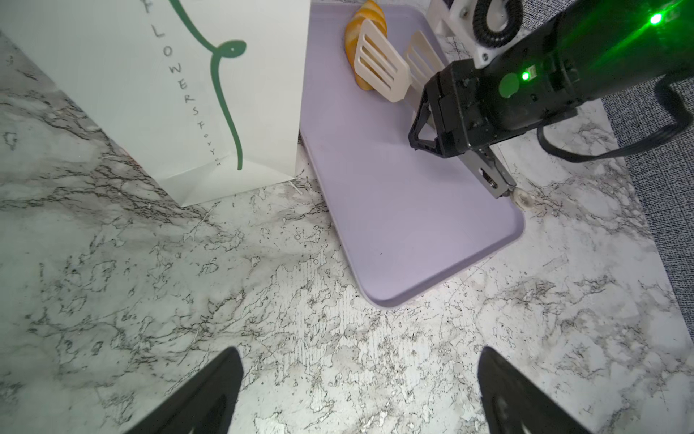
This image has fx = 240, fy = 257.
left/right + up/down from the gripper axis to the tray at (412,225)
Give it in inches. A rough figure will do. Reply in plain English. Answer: The alignment correction needed for the tray at (412,225) in the gripper frame is 3 inches to the right and 2 inches down.
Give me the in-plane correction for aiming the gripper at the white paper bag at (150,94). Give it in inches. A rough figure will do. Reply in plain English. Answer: The in-plane displacement between the gripper axis and the white paper bag at (150,94) amounts to 4 inches to the left and 3 inches up.
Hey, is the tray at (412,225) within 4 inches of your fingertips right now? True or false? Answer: false
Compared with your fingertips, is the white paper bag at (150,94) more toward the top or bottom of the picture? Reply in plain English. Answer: The white paper bag at (150,94) is closer to the top edge than the fingertips.
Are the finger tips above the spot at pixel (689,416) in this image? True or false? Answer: True.
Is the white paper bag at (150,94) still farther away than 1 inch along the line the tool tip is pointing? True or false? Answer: true
